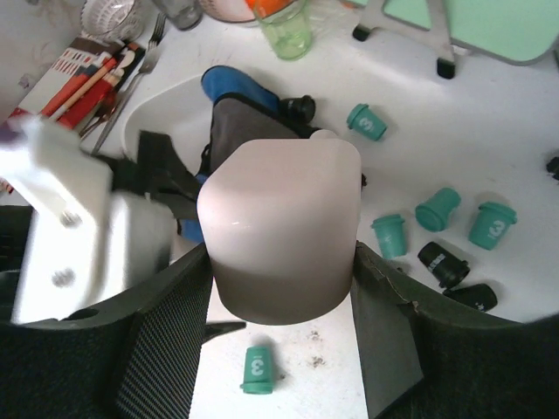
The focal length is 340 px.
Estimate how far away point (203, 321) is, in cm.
13.0
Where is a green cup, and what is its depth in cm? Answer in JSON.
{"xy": [495, 217], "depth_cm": 33.5}
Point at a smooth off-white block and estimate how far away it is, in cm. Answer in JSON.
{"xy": [278, 207], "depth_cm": 11.0}
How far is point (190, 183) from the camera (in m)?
0.233
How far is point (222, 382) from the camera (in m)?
0.379
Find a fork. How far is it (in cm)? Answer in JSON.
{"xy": [150, 60], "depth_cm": 58.1}
